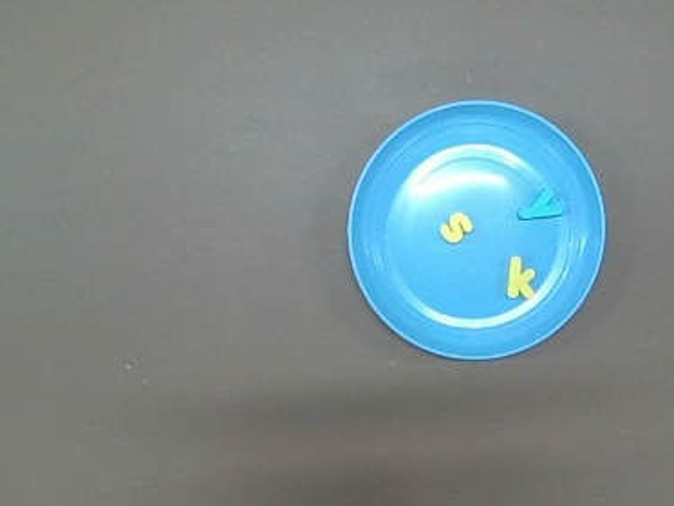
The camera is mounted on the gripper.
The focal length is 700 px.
Q: depth from camera for the spot at [2, 179]
I need it in inches. Number only.
A: 23.1
Q: What's the camera depth reading for the blue plate at pixel [407, 270] in inches? Number only.
A: 21.8
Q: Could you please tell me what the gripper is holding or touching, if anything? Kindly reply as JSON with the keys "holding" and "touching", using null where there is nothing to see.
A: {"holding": null, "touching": null}
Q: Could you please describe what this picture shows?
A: The picture shows a round blue plate on a grey surface, holding two yellow letters, an s and a k, and a teal letter that looks like a y.
Q: Report the depth value at the spot at [214, 20]. I need it in inches. Number only.
A: 22.5
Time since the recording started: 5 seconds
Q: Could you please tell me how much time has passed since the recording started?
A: 5 seconds
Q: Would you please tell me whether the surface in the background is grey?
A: Yes, it is grey.
